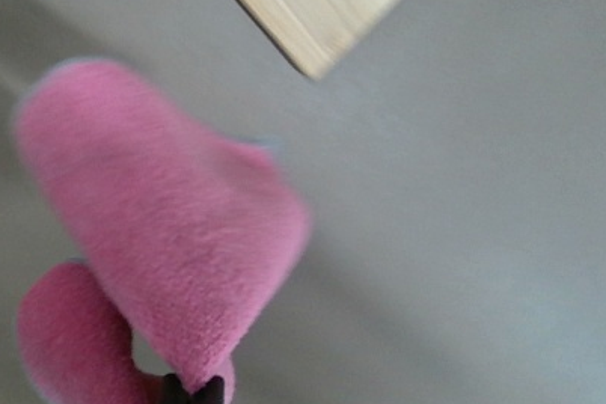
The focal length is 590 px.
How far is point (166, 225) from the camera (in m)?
0.16
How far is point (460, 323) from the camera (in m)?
0.57
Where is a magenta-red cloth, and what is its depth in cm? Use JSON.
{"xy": [183, 214], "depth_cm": 15.7}
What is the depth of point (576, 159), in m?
0.52
